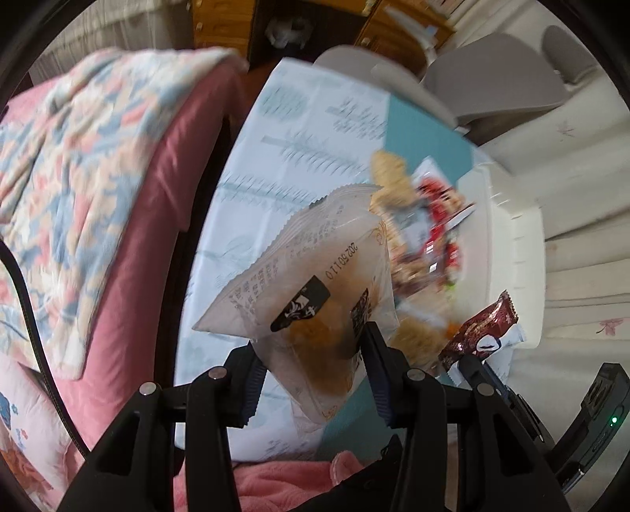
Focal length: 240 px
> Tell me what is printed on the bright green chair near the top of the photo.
The chair is grey, not green, and no print is visible on it.
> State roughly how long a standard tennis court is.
A standard tennis court is about 23.8 metres long.
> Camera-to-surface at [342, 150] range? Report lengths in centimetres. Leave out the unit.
34.4
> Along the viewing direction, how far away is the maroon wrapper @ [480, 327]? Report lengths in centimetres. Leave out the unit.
16.2
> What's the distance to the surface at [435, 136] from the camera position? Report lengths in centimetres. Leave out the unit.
40.7
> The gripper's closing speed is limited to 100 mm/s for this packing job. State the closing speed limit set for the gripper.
100 mm/s
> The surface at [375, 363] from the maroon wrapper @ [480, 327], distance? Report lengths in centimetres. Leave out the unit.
13.8
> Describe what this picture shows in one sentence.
A black gripper holds a translucent food package over a table with a white bin of wrapped snacks, in a room with a bed, a grey chair and pale curtains.
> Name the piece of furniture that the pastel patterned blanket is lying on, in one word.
Bed
